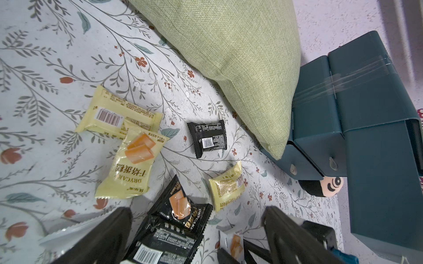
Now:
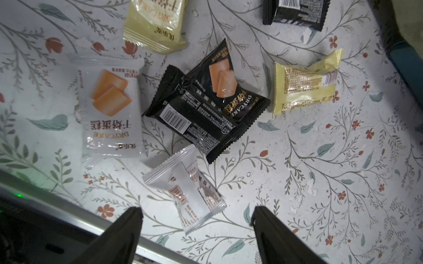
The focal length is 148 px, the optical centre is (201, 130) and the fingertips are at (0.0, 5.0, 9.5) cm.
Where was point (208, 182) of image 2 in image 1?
out of view
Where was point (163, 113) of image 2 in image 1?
[137, 254]
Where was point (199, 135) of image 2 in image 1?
[169, 260]
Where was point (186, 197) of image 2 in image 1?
out of view
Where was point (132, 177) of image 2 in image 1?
out of view
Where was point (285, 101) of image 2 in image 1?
[221, 201]
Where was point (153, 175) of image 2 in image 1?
out of view
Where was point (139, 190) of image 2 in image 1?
out of view
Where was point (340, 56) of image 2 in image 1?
[240, 164]
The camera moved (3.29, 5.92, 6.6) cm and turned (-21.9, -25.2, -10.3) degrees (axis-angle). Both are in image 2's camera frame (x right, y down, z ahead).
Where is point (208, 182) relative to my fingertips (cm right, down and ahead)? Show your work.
Match in image 1: out of view, so can't triangulate
Estimated depth ≈ 16.6 cm
Right of the camera ≈ 0.8 cm
Down from the camera ≈ 5.4 cm
From the fingertips = (right, down, depth) - fingertips = (0.8, 5.4, 16.6) - (0.0, 5.0, 9.5) = (0.8, 0.4, 7.1) cm
If I closed now, would that point be between the fingertips? no
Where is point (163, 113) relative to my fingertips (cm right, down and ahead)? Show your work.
Match in image 1: (137, 254)
Lens distortion: small, but non-square pixels can throw off triangulation
Estimated depth ≈ 13.6 cm
Right of the camera = (x - centre x) * depth / focal length = (163 - 201) * 13.6 / 148 = -3.5 cm
Down from the camera = (y - centre y) * depth / focal length = (113 - 130) * 13.6 / 148 = -1.6 cm
From the fingertips = (right, down, depth) - fingertips = (-3.5, -1.6, 13.6) - (0.0, 5.0, 9.5) = (-3.5, -6.6, 4.1) cm
If I closed now, would that point be between the fingertips? no
